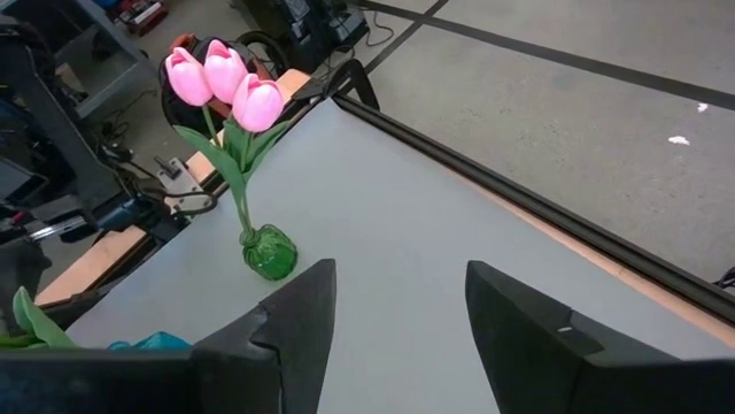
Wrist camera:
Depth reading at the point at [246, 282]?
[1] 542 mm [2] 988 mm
1
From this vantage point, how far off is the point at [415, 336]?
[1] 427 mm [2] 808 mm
1
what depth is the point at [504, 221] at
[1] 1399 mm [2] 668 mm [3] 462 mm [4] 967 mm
3
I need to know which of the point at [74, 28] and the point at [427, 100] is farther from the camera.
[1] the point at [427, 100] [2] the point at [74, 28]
2
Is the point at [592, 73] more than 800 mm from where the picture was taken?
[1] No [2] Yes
2
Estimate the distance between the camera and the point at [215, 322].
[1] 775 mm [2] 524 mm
2
